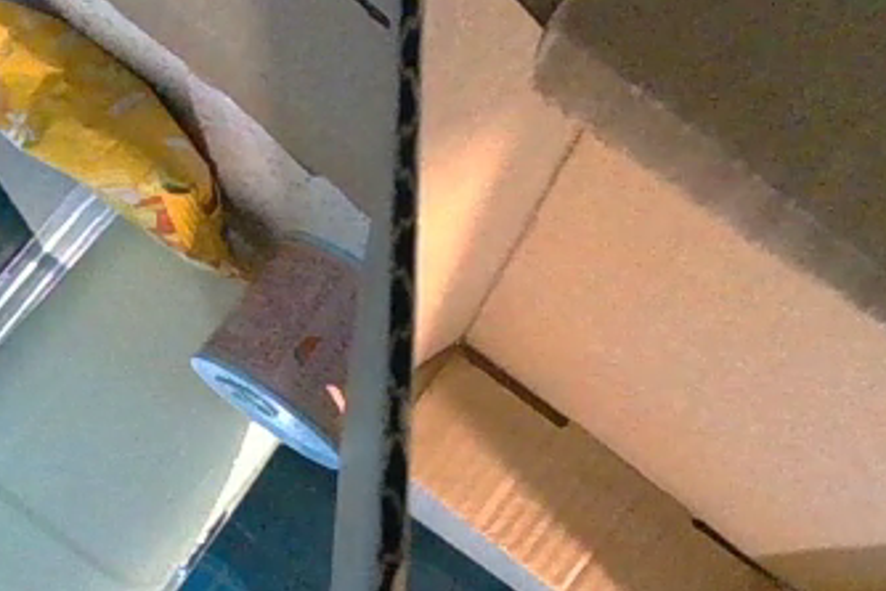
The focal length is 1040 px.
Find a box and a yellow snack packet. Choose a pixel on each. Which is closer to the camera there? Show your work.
Box: at (855, 475), depth ≈ 26.6 cm
Yellow snack packet: at (59, 96), depth ≈ 35.5 cm
Comparison: 26.6 < 35.5
Answer: box
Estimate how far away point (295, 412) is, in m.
0.38
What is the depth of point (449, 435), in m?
0.38
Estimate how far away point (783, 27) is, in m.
0.11
